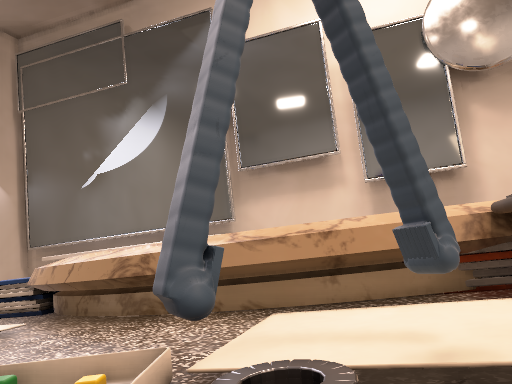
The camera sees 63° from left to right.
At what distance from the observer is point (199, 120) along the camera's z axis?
10.70 inches

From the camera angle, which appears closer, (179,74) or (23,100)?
(179,74)

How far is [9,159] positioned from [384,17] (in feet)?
9.869

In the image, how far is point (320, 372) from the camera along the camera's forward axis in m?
0.287

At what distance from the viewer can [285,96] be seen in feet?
8.855

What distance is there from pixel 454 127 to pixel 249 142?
48.10 inches

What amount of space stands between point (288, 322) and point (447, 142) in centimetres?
216.5

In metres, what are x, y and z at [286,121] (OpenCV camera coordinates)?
(0.195, -0.450, 2.682)

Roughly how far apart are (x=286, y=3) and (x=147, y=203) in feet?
5.517

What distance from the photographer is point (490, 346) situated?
320 millimetres

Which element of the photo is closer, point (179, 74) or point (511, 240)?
point (511, 240)

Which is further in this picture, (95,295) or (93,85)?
(93,85)

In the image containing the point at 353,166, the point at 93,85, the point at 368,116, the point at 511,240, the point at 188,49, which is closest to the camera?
the point at 368,116

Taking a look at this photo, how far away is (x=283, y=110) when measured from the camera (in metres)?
2.695

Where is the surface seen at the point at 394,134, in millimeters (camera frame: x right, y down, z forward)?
(114, -48, 347)

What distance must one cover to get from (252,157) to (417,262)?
7.871 feet

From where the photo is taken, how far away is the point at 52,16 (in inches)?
133.17

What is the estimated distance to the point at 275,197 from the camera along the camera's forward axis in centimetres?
277.4

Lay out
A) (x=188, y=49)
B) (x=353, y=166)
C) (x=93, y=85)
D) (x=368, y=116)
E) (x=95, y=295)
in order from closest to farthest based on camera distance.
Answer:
(x=368, y=116), (x=95, y=295), (x=353, y=166), (x=188, y=49), (x=93, y=85)

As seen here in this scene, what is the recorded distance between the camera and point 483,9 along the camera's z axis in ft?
7.570

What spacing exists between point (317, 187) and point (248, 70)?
0.904 meters

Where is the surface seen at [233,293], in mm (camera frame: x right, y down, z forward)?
(-41, 183, 759)

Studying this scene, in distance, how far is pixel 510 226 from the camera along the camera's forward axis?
2.133 feet
